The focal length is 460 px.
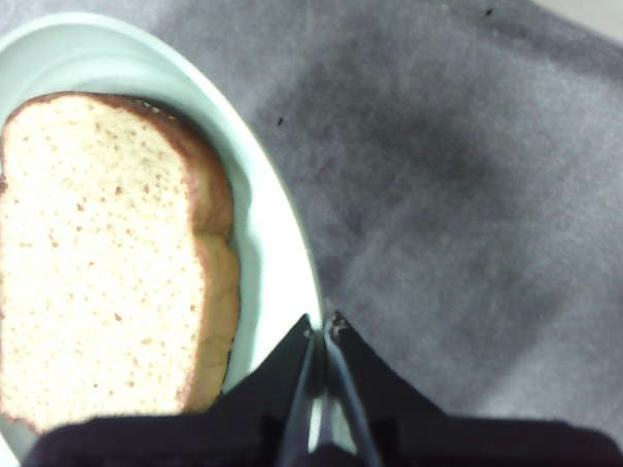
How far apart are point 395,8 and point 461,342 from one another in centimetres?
17.2

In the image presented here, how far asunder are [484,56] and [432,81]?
1.00 inches

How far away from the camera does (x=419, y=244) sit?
213 millimetres

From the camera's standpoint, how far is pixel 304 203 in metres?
0.250

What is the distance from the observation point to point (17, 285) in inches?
7.53

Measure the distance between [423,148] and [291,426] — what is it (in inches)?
6.58

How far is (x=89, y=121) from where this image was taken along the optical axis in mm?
167

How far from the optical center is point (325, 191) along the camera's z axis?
245 millimetres

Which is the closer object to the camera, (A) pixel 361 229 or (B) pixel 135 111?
(B) pixel 135 111

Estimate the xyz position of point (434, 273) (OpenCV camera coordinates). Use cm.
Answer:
(5.6, 1.8, 20.8)

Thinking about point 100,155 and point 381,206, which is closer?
point 100,155

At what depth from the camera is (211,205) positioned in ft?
0.518

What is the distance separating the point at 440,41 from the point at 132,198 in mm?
162

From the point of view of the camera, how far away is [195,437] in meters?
0.055

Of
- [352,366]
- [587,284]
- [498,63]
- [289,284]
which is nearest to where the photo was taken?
[352,366]

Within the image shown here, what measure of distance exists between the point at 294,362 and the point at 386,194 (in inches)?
5.55

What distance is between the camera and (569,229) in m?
0.183

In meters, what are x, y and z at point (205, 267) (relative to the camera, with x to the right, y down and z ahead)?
(-0.036, 0.012, 0.156)

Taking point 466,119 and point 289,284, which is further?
point 466,119

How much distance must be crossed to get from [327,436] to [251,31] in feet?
0.845

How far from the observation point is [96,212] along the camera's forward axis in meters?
0.171

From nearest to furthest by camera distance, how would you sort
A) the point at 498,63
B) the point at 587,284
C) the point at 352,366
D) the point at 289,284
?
the point at 352,366 < the point at 289,284 < the point at 587,284 < the point at 498,63

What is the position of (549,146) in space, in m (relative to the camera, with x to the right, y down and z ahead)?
(0.098, -0.036, 0.190)
